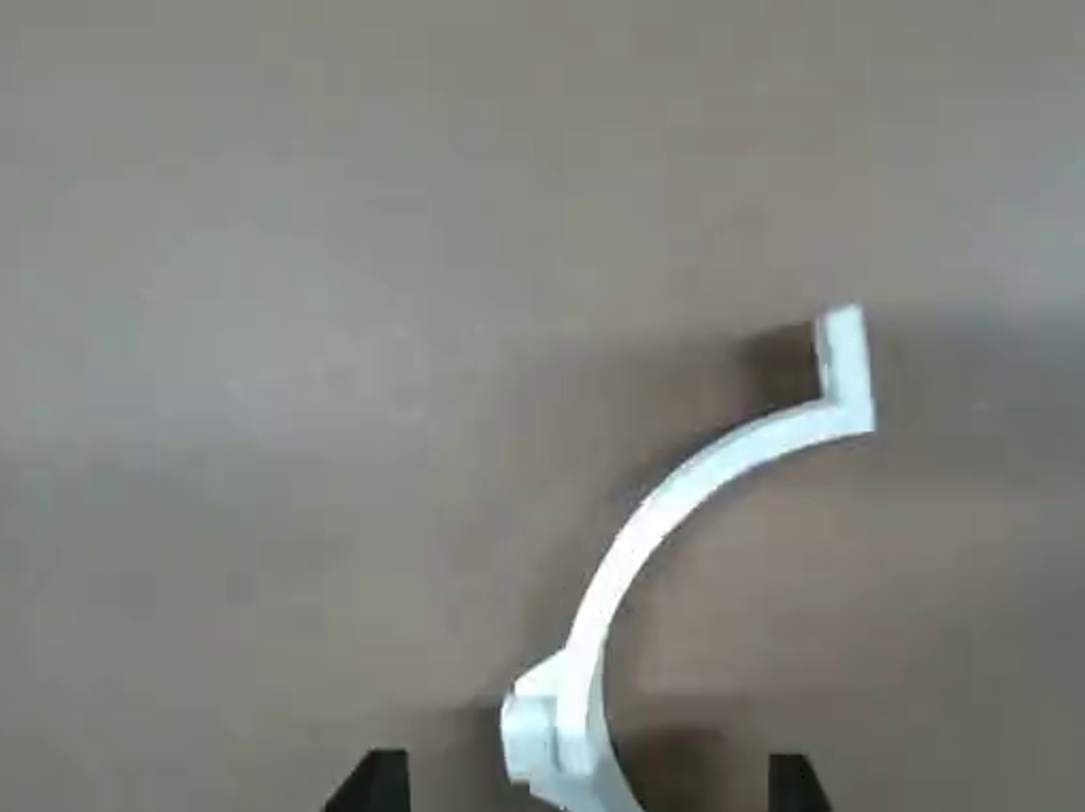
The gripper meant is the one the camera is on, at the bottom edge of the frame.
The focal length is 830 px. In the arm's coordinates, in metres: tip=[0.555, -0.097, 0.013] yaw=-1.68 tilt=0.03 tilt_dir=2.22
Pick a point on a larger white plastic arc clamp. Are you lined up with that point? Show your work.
Larger white plastic arc clamp: pixel (554, 725)
Where the gripper would land: (591, 782)
Error right in the image: about -0.007 m
Error up in the image: about 0.010 m
Image right, in the arm's axes = (cos(yaw), sin(yaw)) = (cos(-1.68), sin(-1.68)) = (-0.109, -0.994)
Image up, in the arm's axes = (-sin(yaw), cos(yaw)) = (0.994, -0.109)
Move = error right * image right + error up * image up = -0.007 * (-0.109, -0.994) + 0.010 * (0.994, -0.109) = (0.011, 0.006) m
New position = tip + move = (0.555, -0.097) + (0.011, 0.006) = (0.566, -0.091) m
Length of the move = sqrt(0.011^2 + 0.006^2) = 0.013 m
Lined up (within 0.02 m)? 0.013 < 0.02, so yes
